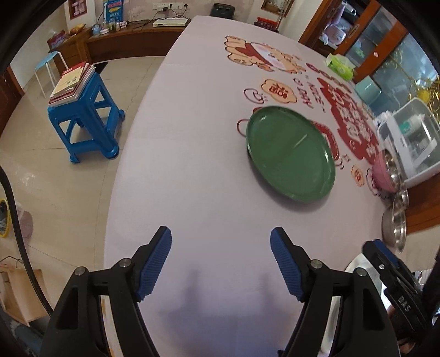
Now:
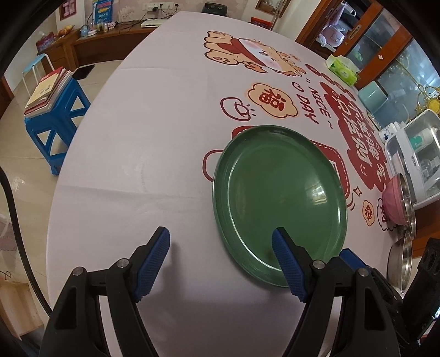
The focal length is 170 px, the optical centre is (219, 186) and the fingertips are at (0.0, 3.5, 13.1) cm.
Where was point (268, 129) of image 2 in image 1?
[276, 107]
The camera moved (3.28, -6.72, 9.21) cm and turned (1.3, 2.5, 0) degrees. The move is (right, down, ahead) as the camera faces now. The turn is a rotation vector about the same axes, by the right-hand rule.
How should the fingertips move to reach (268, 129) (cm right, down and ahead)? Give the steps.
Match in image 1: (276, 107)
Lens distortion: too large to triangulate
Depth ≈ 17.9 cm
Right of the camera ≈ 5.6 cm
Down from the camera ≈ -6.5 cm
From the fingertips = (right, down, depth) - fingertips = (5.6, -6.5, 17.9) - (0.0, 3.5, 13.1) = (5.6, -10.0, 4.8) cm
Between the fingers? no
